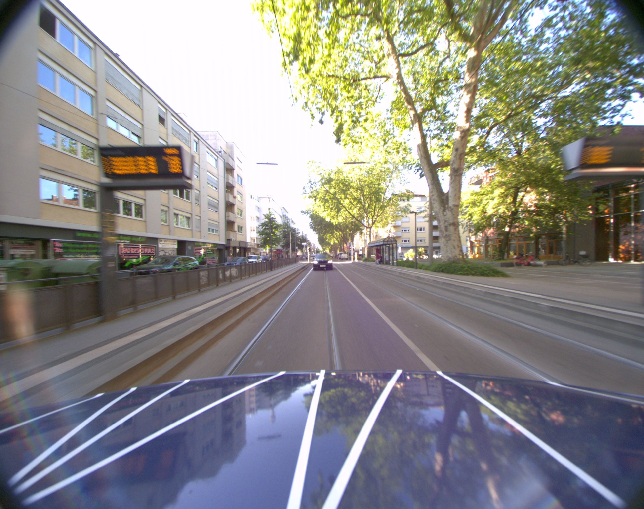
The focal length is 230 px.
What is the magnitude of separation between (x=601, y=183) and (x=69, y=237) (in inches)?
812

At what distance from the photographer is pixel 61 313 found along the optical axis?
156 inches

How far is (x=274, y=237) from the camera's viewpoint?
41.1 metres

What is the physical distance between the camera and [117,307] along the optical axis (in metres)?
5.05

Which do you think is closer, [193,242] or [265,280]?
[265,280]

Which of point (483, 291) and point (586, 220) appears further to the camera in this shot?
point (586, 220)

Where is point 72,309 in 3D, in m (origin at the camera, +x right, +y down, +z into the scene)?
(-4.56, 0.95, 4.12)

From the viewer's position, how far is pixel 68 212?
1206 cm

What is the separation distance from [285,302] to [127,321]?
4.32m

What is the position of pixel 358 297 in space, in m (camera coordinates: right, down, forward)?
(1.37, 1.53, 8.67)

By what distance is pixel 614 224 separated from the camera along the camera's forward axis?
2104cm

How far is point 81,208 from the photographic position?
12737mm

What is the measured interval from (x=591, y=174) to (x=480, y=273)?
857 cm

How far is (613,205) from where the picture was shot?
68.7 ft

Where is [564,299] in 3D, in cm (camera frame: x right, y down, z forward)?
(676, 118, 633)

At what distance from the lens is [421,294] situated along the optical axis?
9106 mm

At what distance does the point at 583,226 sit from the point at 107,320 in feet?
116

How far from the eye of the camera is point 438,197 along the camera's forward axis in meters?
13.4

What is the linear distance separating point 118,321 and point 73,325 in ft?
3.51

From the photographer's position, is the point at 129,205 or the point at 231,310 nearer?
the point at 231,310

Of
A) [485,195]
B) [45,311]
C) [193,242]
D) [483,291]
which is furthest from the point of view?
[193,242]

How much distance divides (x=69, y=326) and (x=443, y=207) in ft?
50.7

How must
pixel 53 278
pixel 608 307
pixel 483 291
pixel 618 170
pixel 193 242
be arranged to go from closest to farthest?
pixel 618 170
pixel 608 307
pixel 483 291
pixel 53 278
pixel 193 242
